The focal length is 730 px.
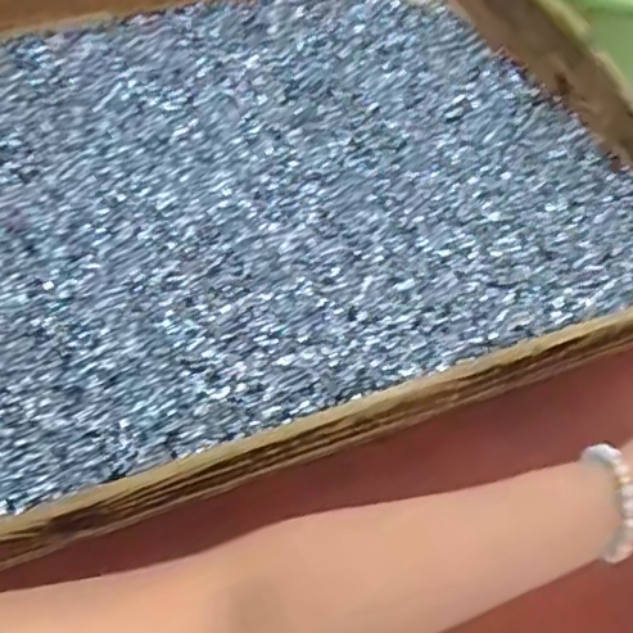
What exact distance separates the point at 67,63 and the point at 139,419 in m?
0.449

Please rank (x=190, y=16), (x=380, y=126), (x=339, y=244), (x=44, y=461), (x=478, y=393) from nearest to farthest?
(x=44, y=461), (x=478, y=393), (x=339, y=244), (x=380, y=126), (x=190, y=16)

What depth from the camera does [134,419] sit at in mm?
521

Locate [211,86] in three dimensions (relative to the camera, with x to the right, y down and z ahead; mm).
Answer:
(-109, -234, 774)

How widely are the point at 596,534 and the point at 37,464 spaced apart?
0.358 meters

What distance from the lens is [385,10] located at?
2.904ft

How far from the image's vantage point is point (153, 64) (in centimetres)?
79.7

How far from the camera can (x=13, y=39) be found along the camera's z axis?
802 mm

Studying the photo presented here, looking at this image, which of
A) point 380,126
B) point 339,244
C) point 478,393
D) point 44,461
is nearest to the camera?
point 44,461

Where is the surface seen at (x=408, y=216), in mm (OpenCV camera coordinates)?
(83, -89, 671)

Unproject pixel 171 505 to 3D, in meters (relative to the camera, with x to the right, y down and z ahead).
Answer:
(-0.100, 0.131, 0.499)

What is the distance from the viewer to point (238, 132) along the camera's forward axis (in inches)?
28.49

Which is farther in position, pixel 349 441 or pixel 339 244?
pixel 339 244

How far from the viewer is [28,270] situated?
23.34 inches

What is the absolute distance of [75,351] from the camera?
1.809 ft

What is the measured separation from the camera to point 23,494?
0.486 m

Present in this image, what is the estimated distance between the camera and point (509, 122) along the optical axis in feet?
2.518

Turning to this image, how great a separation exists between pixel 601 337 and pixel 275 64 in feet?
1.472

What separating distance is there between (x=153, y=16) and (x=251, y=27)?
0.354 ft

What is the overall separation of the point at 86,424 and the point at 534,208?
0.438 metres

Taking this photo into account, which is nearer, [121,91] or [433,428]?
[433,428]

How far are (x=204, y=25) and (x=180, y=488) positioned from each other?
558 mm

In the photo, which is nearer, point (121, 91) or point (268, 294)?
point (268, 294)
